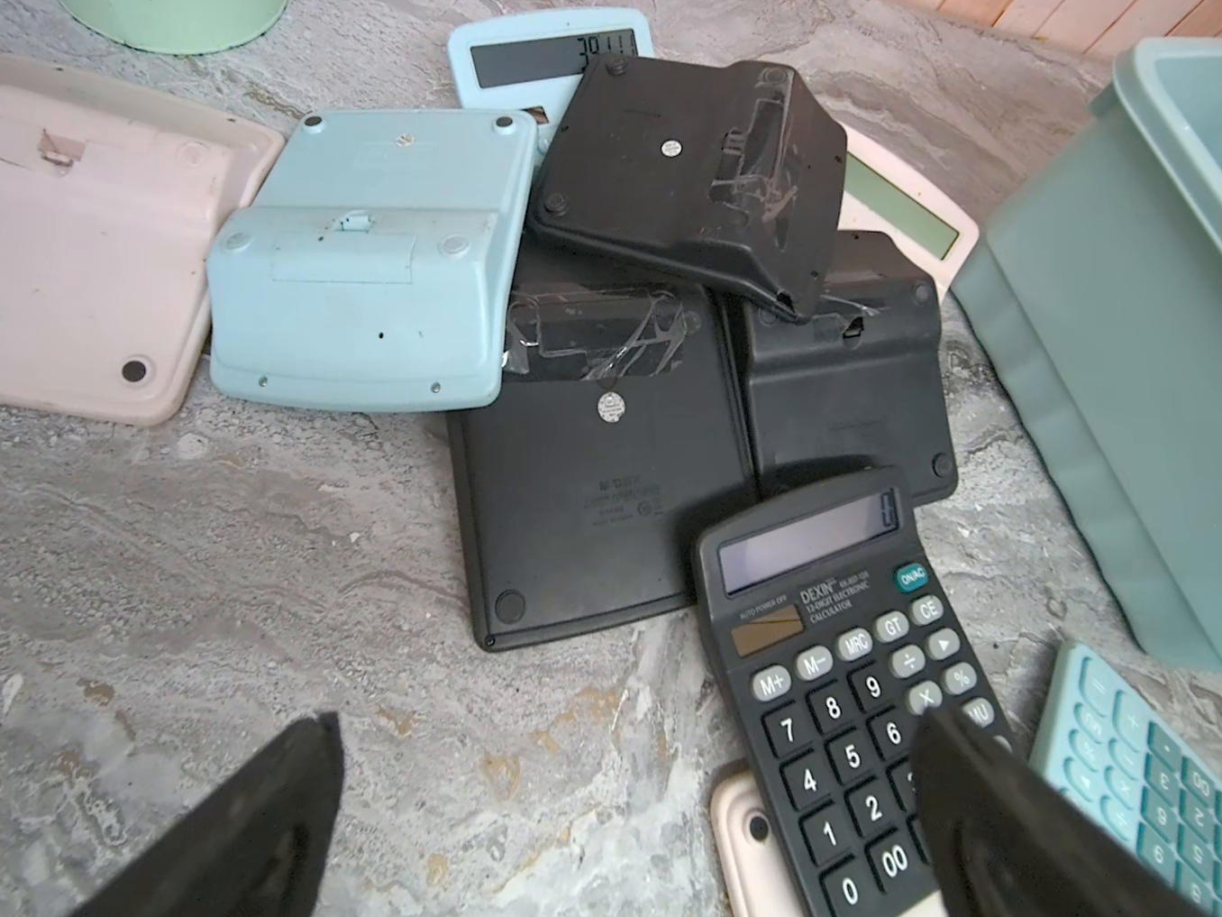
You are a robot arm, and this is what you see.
Which is nearer to bumping into the top border of the picture: the light blue calculator at column 362, row 268 or the black calculator at column 836, row 646? Answer: The light blue calculator.
Which side of the black calculator at column 836, row 646 do I nudge, right or left, so it ends up farther from the middle of the image? Answer: Left.
If this photo were rotated 90 degrees counterclockwise, would the light blue calculator at column 362, row 268 end up below or above the black calculator at column 836, row 646? Answer: Below.
